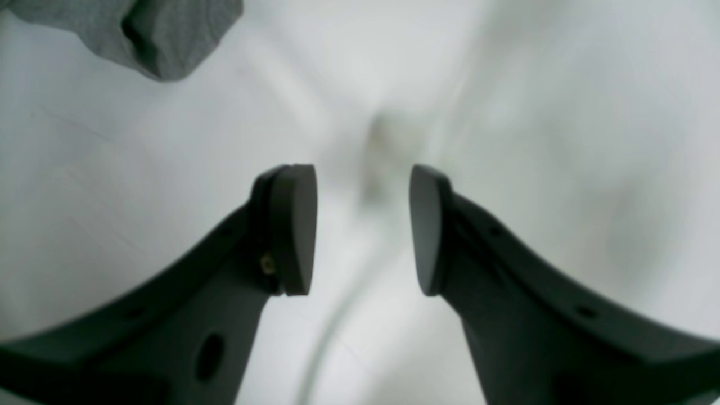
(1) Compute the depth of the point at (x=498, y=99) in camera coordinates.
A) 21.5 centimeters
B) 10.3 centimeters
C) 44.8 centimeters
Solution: A
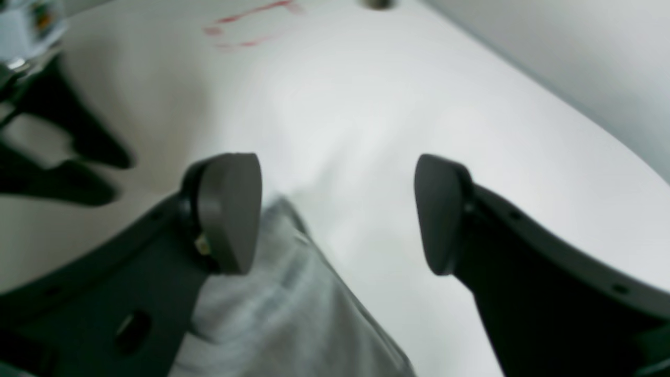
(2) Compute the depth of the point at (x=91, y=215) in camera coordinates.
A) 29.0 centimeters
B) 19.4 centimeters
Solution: A
